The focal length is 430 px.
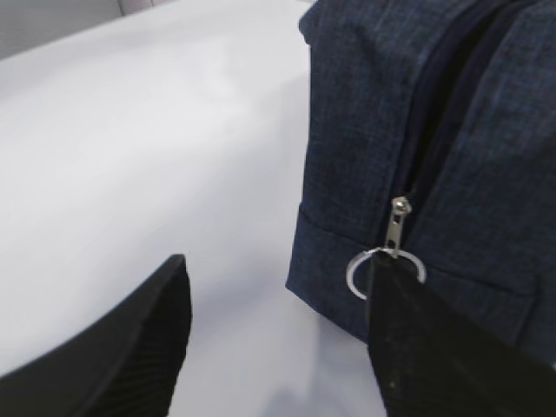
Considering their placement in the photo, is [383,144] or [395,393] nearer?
[395,393]

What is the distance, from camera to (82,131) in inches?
16.64

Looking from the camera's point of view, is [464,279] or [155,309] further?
[464,279]

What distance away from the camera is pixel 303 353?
23.6cm

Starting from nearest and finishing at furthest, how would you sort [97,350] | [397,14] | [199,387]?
1. [97,350]
2. [397,14]
3. [199,387]

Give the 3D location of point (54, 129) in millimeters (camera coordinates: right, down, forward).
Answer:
(-226, -64, 432)

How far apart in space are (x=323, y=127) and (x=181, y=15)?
569 mm

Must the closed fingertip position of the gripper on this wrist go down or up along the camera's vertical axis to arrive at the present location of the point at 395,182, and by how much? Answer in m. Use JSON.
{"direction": "up", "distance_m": 0.029}

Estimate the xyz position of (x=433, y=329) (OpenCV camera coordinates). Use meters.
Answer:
(0.029, 0.025, 0.080)

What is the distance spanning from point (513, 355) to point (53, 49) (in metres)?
0.660

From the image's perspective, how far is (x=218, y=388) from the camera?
22.6 cm

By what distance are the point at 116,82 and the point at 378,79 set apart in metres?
0.431

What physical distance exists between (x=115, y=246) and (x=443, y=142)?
24.6cm

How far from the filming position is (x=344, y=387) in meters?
0.221

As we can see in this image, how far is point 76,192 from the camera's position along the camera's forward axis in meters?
0.353

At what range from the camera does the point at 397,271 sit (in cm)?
10.4

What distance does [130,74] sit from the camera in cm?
50.9

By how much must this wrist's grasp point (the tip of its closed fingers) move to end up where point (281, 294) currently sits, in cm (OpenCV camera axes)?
(0.2, 3.8, 14.2)

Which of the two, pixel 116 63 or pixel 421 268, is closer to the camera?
pixel 421 268

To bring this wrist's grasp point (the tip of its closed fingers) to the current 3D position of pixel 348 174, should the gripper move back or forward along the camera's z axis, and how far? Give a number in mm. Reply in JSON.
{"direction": "forward", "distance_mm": 43}

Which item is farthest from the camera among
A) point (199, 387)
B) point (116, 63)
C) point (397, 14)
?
point (116, 63)

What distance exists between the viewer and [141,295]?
0.092m

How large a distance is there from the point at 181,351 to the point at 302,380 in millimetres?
136

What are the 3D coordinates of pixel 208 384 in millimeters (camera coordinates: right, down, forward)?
(-38, 102, 229)

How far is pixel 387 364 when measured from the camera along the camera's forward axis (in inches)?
3.91

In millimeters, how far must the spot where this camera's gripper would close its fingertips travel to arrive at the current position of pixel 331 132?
64

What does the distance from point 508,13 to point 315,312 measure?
0.183 meters
